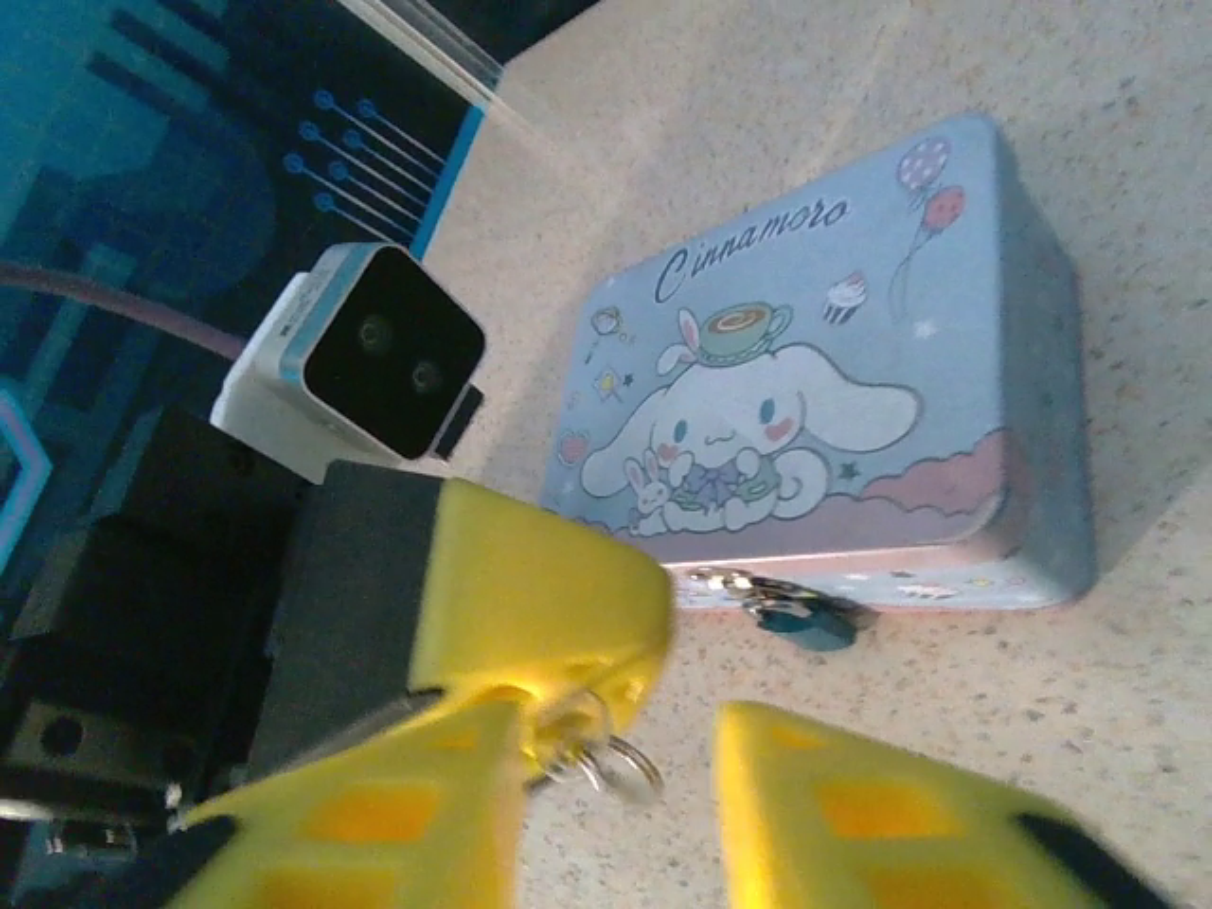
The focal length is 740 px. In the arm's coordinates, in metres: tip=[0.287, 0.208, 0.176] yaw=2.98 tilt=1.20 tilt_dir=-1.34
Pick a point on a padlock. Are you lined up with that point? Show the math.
Padlock: at (805, 610)
Spot straight below the gripper: (1067, 840)
Gap right in the image: about -0.048 m
Gap up in the image: about 0.069 m
Image right, in the arm's axes = (cos(yaw), sin(yaw)) = (cos(2.98), sin(2.98)) = (-0.987, 0.161)
Image up, in the arm's axes = (-sin(yaw), cos(yaw)) = (-0.161, -0.987)
Move = gap right * image right + gap up * image up = -0.048 * (-0.987, 0.161) + 0.069 * (-0.161, -0.987) = (0.036, -0.076) m
New position = tip + move = (0.287, 0.208) + (0.036, -0.076) = (0.323, 0.132) m
Length of the move = sqrt(0.036^2 + (-0.076)^2) = 0.084 m
Lined up (within 0.02 m)? 0.084 >= 0.02, so no
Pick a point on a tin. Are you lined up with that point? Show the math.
Tin: at (851, 360)
Spot straight below the gripper: (1067, 840)
Gap right in the image: about 0.005 m (as if seen from straight overhead; perspective puts the point's pixel left of the landing spot)
Gap up in the image: about 0.114 m
Image right, in the arm's axes = (cos(yaw), sin(yaw)) = (cos(2.98), sin(2.98)) = (-0.987, 0.161)
Image up, in the arm's axes = (-sin(yaw), cos(yaw)) = (-0.161, -0.987)
Move = gap right * image right + gap up * image up = 0.005 * (-0.987, 0.161) + 0.114 * (-0.161, -0.987) = (-0.023, -0.112) m
New position = tip + move = (0.287, 0.208) + (-0.023, -0.112) = (0.264, 0.096) m
Length of the move = sqrt((-0.023)^2 + (-0.112)^2) = 0.114 m
Lined up (within 0.02 m)? 0.114 >= 0.02, so no
